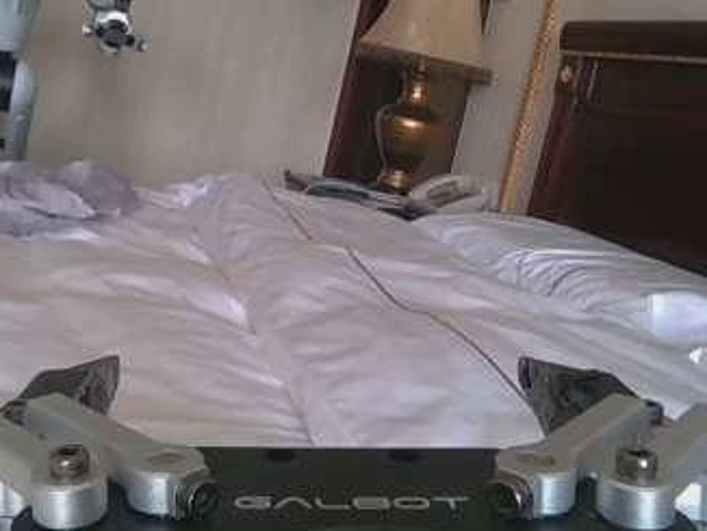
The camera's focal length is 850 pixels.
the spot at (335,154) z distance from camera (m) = 3.930
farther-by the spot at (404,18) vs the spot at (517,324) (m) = 1.590
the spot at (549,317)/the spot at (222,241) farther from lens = spot at (222,241)
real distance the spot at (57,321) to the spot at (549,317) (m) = 0.569
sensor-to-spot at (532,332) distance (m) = 0.937
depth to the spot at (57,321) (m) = 0.817
